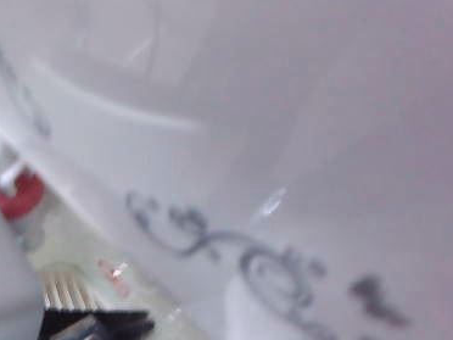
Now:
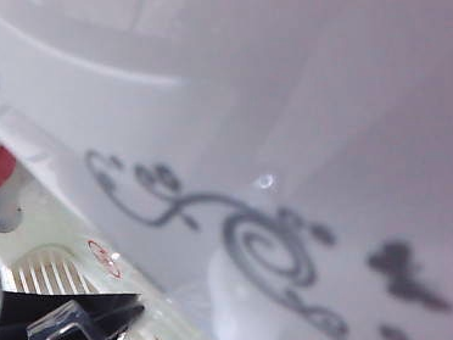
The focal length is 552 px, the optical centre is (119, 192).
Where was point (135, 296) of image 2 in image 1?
[146, 314]
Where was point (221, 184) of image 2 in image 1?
[240, 226]
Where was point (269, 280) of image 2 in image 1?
[277, 302]
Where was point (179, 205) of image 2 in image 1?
[205, 240]
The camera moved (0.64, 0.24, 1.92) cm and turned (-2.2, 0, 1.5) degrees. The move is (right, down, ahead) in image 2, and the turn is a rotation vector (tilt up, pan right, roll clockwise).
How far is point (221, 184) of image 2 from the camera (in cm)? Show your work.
Match in image 1: (240, 226)
Lens distortion: small
Without the rotation = (240, 226) rotated by (2.2, 0, -1.5) degrees = (240, 202)
Parallax in x = 240 - 221 = 19 px
Pixels from centre = 240 - 119 = 121 px
Depth = (focal length · move right - pixels from centre · move ahead) / parallax = (552 · 0.64 - 121 · 1.92) / 19 = (353.28 - 232.32) / 19 = 120.96 / 19 = 6.4 cm
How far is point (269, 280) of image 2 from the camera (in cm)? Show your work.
Match in image 1: (277, 302)
Lens distortion: small
Without the rotation = (277, 302) rotated by (2.2, 0, -1.5) degrees = (278, 276)
Parallax in x = 278 - 269 = 9 px, too small to triangulate
Estimated depth ≈ 6.8 cm
